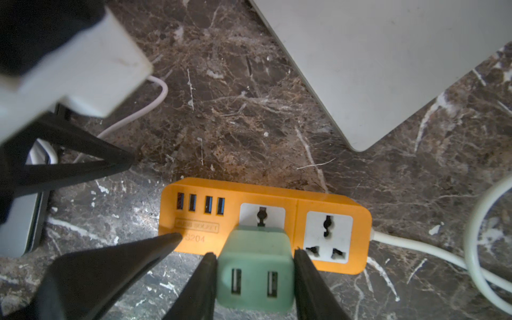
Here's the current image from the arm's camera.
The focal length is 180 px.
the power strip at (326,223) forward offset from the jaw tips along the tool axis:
40mm
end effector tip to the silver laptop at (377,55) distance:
169mm
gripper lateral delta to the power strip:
right 53mm
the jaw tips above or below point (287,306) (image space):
above
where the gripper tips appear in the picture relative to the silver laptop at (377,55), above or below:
below
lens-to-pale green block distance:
92mm
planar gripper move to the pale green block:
right 0mm / up 8mm
